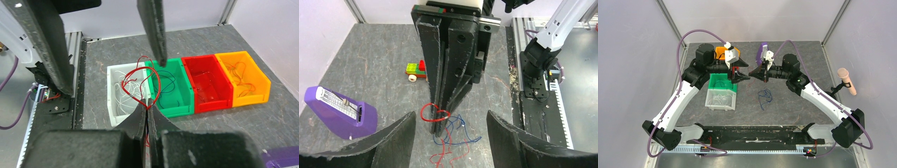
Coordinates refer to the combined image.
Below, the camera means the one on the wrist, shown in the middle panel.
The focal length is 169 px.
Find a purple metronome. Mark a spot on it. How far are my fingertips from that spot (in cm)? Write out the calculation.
Where the fingertips would meet: pixel (450, 116), depth ≈ 14.9 cm
Purple metronome: pixel (339, 113), depth ≈ 41.8 cm
Forward = object depth − fingertip depth = 41.8 − 14.9 = 26.9 cm
Right of the fingertips ≈ -28.3 cm
Down from the fingertips ≈ 3.0 cm
Straight-line distance = √(forward² + right² + down²) = √(26.9² + (-28.3)² + 3.0²) = 39.2 cm
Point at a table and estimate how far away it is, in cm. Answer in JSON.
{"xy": [447, 156], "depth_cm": 47.7}
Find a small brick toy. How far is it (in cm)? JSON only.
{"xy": [416, 71], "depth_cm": 57.9}
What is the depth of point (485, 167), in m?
0.458
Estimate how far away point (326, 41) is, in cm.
65.5
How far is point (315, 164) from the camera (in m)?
0.044
